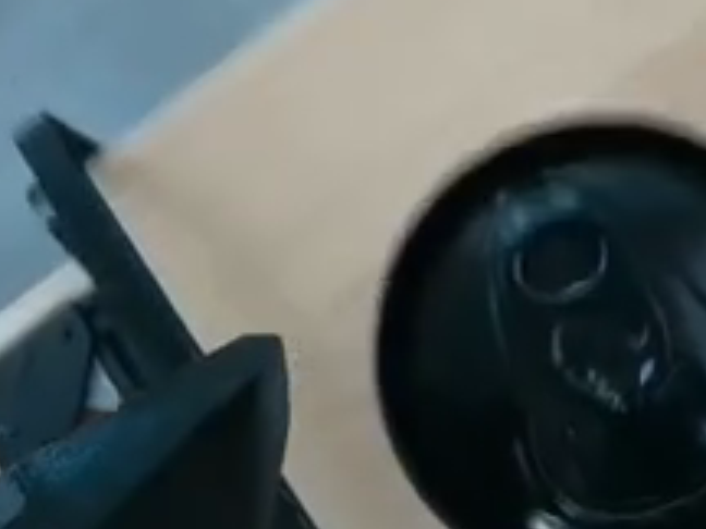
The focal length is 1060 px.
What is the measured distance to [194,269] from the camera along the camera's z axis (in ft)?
0.994

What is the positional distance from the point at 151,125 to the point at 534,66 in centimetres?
11.2

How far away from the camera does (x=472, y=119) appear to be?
0.289 m

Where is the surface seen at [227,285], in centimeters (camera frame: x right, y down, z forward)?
(-3.3, 0.5, 30.0)

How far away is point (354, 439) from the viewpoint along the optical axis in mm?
283

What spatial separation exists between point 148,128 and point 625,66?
0.451 feet

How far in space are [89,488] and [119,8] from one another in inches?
56.75

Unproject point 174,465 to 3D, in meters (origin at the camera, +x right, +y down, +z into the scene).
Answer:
(-0.013, 0.015, 0.081)

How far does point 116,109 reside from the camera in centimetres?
141.4

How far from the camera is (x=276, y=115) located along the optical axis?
305 millimetres

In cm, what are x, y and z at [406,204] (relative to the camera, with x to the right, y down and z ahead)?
(1.5, -1.7, 28.9)

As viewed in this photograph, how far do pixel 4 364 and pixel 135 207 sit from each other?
0.170 metres

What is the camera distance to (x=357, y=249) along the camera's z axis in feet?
0.956

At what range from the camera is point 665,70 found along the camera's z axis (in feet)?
0.909

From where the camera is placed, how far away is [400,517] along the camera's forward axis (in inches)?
10.91

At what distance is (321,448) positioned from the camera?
0.936 ft

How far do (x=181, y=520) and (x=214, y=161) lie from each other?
0.759 ft

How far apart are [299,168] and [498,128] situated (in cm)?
5.7
